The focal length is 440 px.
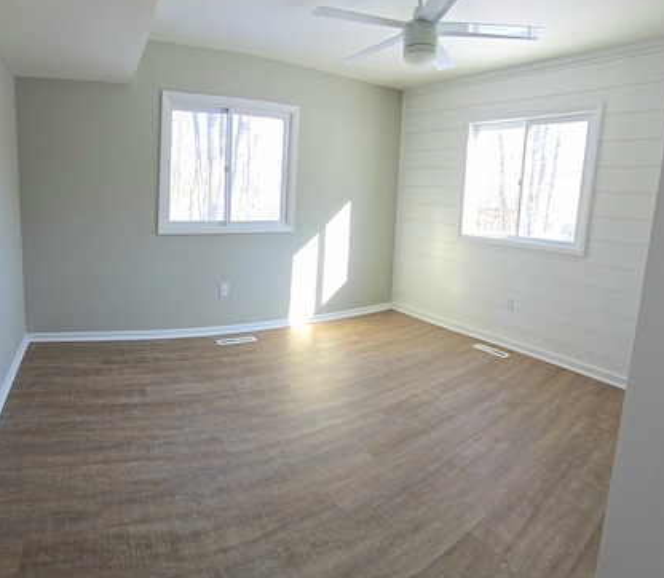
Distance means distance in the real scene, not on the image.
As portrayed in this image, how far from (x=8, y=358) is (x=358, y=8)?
11.3ft

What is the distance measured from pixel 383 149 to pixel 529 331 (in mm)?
2562

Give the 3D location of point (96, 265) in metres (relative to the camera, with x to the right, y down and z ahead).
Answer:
(-2.13, -0.22, 3.83)

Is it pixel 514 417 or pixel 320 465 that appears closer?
pixel 320 465

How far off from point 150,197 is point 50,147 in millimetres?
884

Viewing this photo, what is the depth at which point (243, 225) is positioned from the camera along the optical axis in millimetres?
4362

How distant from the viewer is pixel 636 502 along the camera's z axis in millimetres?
1506

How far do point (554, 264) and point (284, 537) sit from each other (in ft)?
11.0

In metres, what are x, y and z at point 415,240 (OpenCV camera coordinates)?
(0.98, -0.61, 5.36)

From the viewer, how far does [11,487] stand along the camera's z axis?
2046 mm

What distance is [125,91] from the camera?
3625 millimetres

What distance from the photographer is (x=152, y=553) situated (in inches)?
69.9

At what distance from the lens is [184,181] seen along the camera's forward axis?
4030 millimetres

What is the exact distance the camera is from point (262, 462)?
2421mm

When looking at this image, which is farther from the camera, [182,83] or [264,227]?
[264,227]

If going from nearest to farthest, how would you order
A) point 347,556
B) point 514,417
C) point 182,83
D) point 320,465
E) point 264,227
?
point 347,556, point 320,465, point 514,417, point 182,83, point 264,227

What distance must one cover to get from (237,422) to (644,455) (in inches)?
81.4

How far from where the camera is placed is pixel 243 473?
2.32 m

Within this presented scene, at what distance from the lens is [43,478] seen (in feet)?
6.99

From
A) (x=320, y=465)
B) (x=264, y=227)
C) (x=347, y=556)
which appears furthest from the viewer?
(x=264, y=227)

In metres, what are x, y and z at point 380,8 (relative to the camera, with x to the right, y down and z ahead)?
(0.32, -1.88, 2.86)

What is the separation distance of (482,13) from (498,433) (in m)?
2.75

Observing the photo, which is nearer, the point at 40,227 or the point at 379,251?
the point at 40,227
